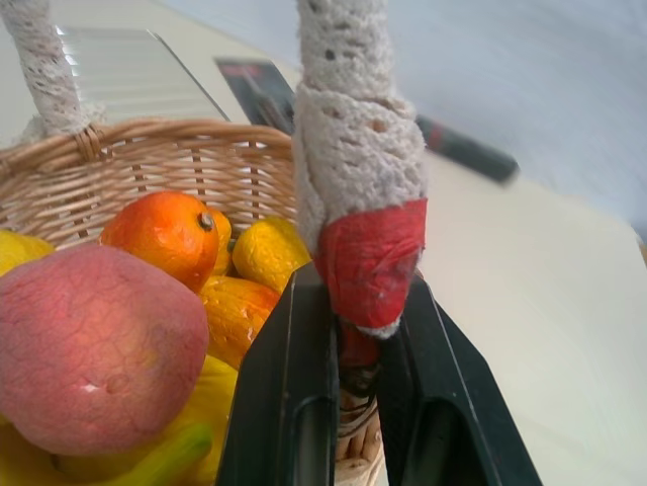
What's the depth to the point at (251, 247)?
1) 23.3 cm
2) 7.8 cm
3) 13.5 cm
4) 40.4 cm
=> 1
What's the depth to the point at (203, 123)?
1) 48.1 cm
2) 11.7 cm
3) 23.7 cm
=> 3
What's the depth to the point at (401, 337)?
1) 9.9 cm
2) 6.5 cm
=> 2
What's the depth to the point at (47, 18)?
1) 18.9 cm
2) 70.3 cm
3) 135.5 cm
4) 36.5 cm
=> 1
What's the depth to the point at (403, 114)?
1) 13.1 cm
2) 8.9 cm
3) 6.0 cm
=> 3
What's the depth to the point at (139, 186)?
1) 5.3 cm
2) 11.2 cm
3) 23.9 cm
=> 3
How far off is the point at (628, 225) from whoever took this picture?
1) 53.3 cm
2) 76.5 cm
3) 25.9 cm
4) 37.1 cm
=> 1
